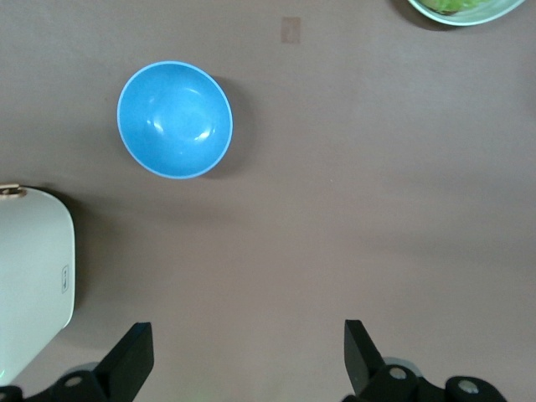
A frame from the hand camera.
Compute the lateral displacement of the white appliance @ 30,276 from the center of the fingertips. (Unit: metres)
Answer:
Just about 0.274 m to the left.
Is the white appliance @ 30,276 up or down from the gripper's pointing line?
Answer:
Shift down.
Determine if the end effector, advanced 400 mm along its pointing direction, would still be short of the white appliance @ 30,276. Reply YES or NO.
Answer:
NO
